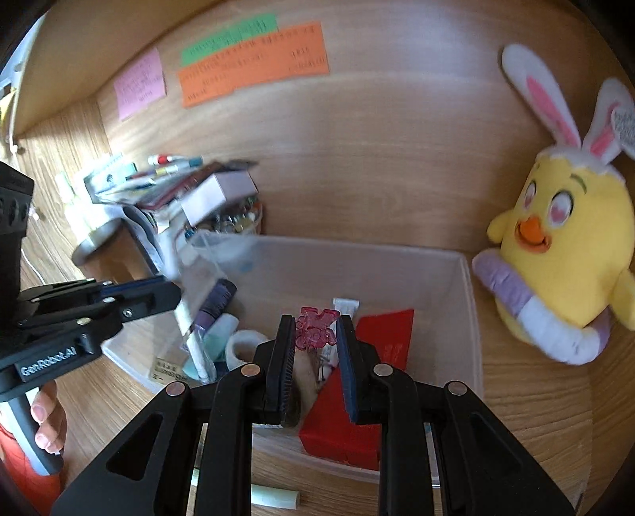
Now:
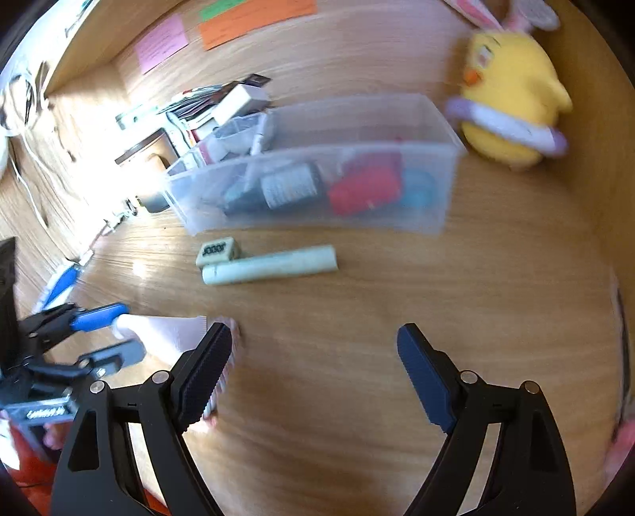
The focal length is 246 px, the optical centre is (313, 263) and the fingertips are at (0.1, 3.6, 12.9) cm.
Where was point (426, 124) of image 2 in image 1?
[450, 296]
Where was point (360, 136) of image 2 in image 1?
[362, 292]
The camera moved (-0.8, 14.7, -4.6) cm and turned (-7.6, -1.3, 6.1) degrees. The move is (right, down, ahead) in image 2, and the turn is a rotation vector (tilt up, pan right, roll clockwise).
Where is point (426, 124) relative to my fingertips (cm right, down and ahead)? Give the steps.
Same point in image 1: (450, 296)
Lens distortion: too large to triangulate
Estimated depth ~ 21.3 cm
Right of the camera ~ 12.1 cm
Down from the camera ~ -14.9 cm
From the fingertips = (right, down, depth) - fingertips = (12.1, -14.9, 21.3) - (0.1, 3.6, 12.9) = (12.0, -18.5, 8.4) cm
Between the fingers? no
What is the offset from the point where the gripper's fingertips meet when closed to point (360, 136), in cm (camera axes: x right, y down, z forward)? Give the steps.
Same point in image 1: (362, 292)
Lens distortion: too large to triangulate
Estimated depth ~ 26.9 cm
Right of the camera ~ 5.8 cm
Down from the camera ~ -15.6 cm
From the fingertips = (right, down, depth) - fingertips = (5.8, -15.6, 26.9) - (0.1, 3.6, 12.9) = (5.7, -19.2, 14.0) cm
Between the fingers? no
